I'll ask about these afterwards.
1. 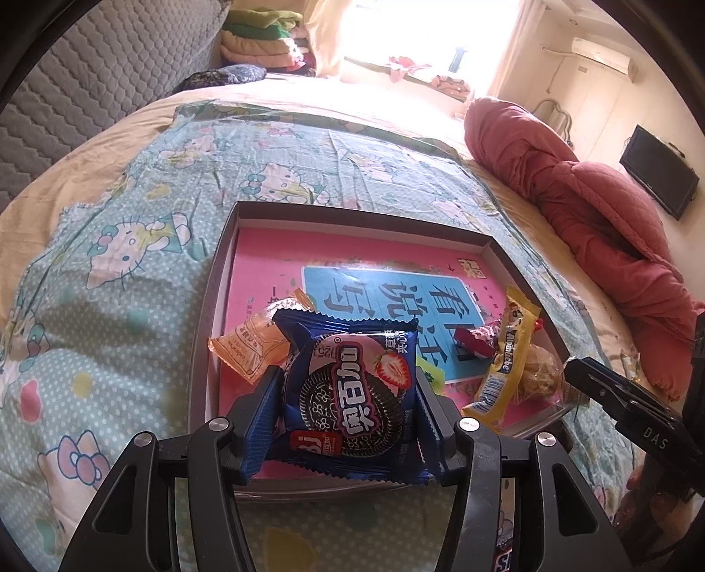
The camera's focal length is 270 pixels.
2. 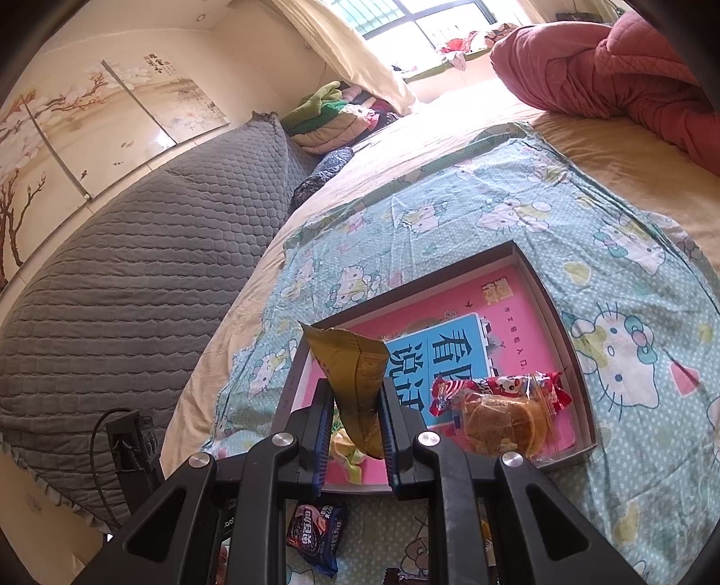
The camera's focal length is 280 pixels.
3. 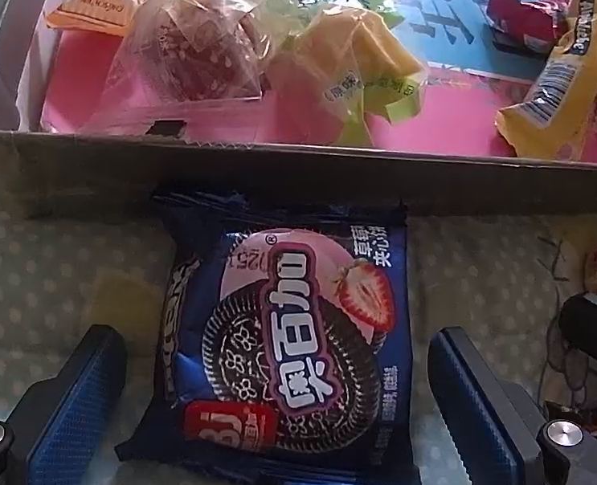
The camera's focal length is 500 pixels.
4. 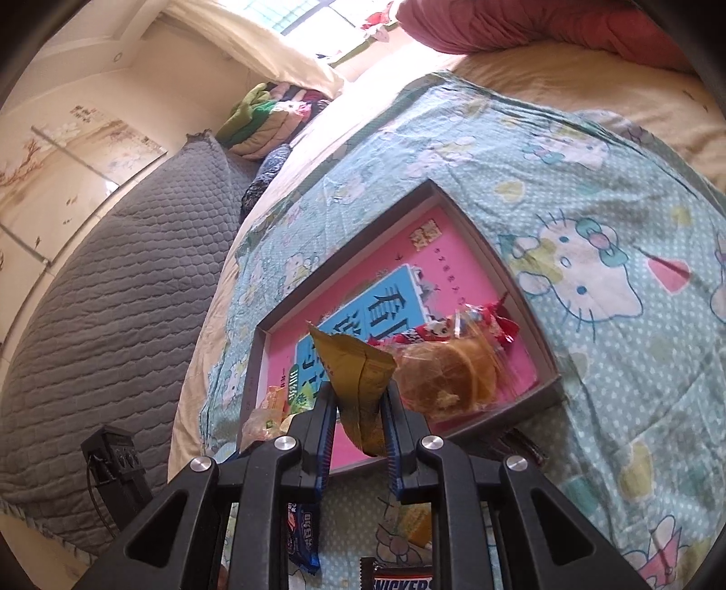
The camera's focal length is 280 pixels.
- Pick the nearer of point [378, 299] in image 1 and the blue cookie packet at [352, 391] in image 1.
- The blue cookie packet at [352, 391] in image 1
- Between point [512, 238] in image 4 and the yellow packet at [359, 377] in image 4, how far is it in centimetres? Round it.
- About 17 cm
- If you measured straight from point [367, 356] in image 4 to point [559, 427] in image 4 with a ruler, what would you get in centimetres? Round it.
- About 11 cm
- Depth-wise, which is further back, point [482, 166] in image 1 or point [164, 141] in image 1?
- Point [482, 166] in image 1
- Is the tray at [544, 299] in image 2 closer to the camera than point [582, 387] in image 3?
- No
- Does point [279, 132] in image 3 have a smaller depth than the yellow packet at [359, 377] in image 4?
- No
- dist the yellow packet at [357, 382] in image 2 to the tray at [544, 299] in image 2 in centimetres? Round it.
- About 19 cm
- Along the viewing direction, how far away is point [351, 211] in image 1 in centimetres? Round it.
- About 25 cm
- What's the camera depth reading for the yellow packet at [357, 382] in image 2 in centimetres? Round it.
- About 11 cm
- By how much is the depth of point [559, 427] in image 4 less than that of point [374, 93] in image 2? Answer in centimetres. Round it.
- 164 cm
